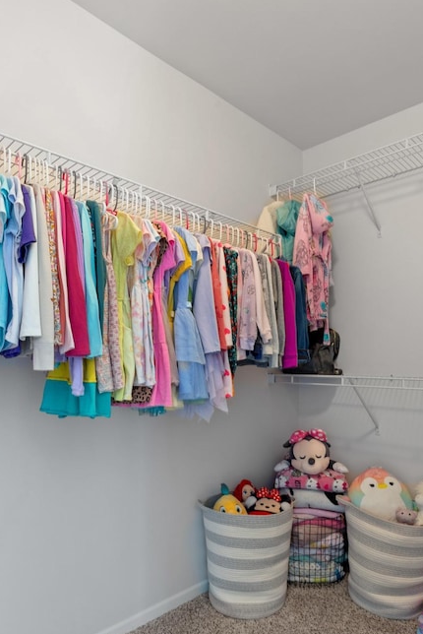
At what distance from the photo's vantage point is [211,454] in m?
2.31

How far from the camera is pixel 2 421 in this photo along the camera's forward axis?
1.63 metres

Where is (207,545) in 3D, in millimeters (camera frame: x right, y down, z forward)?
(-22, 1100, 2095)

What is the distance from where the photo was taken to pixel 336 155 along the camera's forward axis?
288 cm

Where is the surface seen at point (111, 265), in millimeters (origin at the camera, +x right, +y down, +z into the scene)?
(-336, -169, 1604)

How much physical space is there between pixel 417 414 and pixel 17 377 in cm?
194

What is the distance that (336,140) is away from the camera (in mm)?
2896

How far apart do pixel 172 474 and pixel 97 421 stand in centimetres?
49

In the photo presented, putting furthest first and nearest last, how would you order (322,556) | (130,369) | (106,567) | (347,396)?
(347,396) → (322,556) → (106,567) → (130,369)

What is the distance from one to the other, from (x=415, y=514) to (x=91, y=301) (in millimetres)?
1726

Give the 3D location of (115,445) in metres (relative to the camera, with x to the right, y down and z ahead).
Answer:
(-0.41, 0.55, 1.94)

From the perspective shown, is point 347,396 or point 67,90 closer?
point 67,90

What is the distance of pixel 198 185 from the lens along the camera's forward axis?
240 cm

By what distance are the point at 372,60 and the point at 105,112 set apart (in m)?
1.25

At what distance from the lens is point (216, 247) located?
6.37 feet

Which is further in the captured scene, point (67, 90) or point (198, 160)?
point (198, 160)

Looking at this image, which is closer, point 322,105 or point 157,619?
point 157,619

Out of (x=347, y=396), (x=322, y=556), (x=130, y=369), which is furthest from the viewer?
(x=347, y=396)

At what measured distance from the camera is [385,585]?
190cm

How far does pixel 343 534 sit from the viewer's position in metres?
2.28

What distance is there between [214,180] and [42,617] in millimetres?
2123

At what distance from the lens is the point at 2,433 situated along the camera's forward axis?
64.1 inches

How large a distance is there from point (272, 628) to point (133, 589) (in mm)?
638
